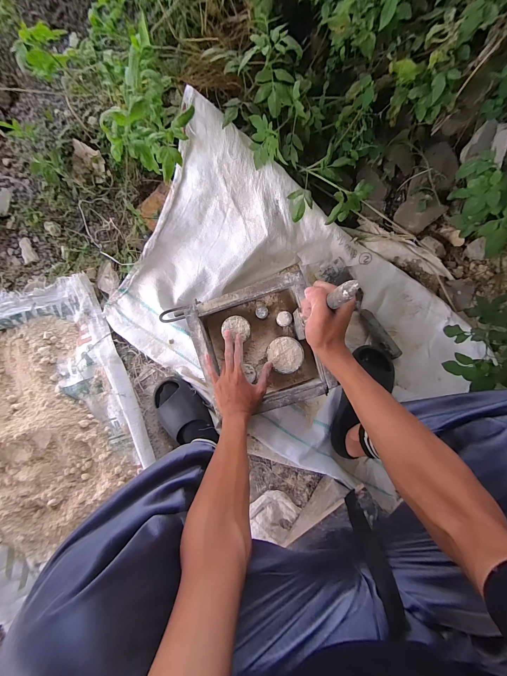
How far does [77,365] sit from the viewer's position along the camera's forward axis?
2.215ft

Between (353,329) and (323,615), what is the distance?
512 mm

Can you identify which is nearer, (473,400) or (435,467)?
(435,467)

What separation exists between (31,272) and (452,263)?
1.042 meters

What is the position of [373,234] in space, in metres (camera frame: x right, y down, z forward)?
(0.284, -0.244, 0.644)

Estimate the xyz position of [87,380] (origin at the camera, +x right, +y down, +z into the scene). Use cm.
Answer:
(-40.7, 10.5, 66.5)

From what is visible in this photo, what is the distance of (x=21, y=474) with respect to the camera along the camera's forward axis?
64.5 centimetres

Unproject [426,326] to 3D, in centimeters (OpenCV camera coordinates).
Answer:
(40.4, -2.7, 63.4)

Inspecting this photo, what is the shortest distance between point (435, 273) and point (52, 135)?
992 millimetres

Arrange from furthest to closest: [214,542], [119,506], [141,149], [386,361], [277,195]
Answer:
[386,361], [277,195], [141,149], [119,506], [214,542]

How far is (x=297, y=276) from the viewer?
1.726ft

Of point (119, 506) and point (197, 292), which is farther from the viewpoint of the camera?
point (197, 292)

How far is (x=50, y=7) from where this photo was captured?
676mm

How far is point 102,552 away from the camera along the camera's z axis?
0.256m

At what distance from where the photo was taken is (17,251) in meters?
0.709

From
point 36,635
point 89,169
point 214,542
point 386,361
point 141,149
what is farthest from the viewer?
point 89,169

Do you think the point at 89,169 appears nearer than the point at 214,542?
No

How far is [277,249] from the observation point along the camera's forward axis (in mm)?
613

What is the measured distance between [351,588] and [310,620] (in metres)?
0.065

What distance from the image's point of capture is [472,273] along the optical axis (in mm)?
631

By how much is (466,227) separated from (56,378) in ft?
3.053

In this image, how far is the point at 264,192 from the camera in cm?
53.9

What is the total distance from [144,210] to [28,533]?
822 mm
